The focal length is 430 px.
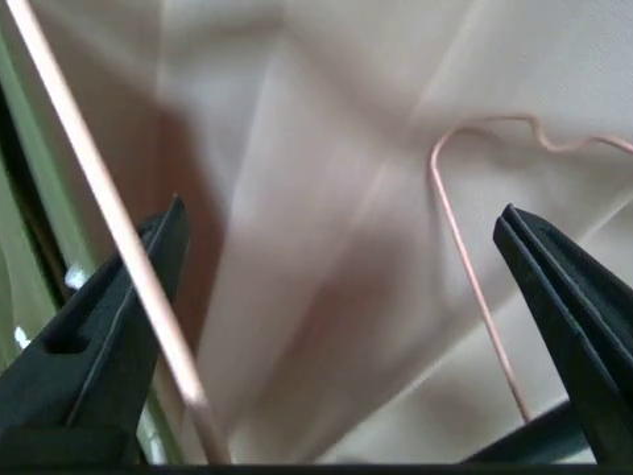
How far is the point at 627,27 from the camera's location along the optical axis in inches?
9.52

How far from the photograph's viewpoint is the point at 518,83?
0.892 ft

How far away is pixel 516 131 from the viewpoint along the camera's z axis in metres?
0.29

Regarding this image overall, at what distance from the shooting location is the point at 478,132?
0.30 metres

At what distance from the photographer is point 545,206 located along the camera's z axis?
331 millimetres

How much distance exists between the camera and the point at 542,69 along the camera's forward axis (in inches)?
10.38

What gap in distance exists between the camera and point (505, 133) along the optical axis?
29.6cm

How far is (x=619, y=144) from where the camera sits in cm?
29.0

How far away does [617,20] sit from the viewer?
0.24 metres
